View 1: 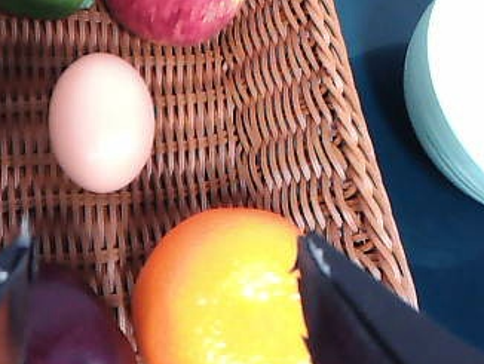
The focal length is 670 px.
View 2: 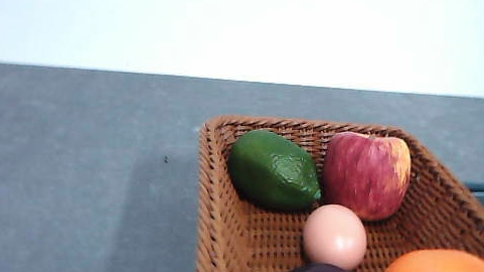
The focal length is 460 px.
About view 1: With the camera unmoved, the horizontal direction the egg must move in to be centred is right.
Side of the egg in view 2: right.
